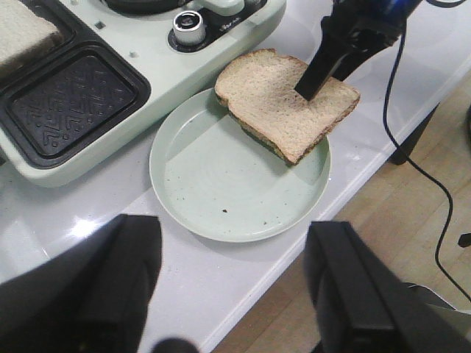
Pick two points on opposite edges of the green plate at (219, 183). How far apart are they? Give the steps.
True size ~ 17.5 cm
Edges: (154, 140), (311, 207)
Apparent size = sqrt((311 - 154)**2 + (207 - 140)**2) = 171 px
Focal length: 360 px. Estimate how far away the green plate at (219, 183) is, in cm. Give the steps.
Depth = focal length * true size / apparent size = 360 * 17.5 / 171 = 36.8 cm
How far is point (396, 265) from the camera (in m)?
1.052
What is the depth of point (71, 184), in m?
0.387
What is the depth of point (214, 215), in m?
0.353
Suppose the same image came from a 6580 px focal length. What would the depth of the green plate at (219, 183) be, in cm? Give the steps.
Depth = focal length * true size / apparent size = 6580 * 17.5 / 171 = 673.4 cm
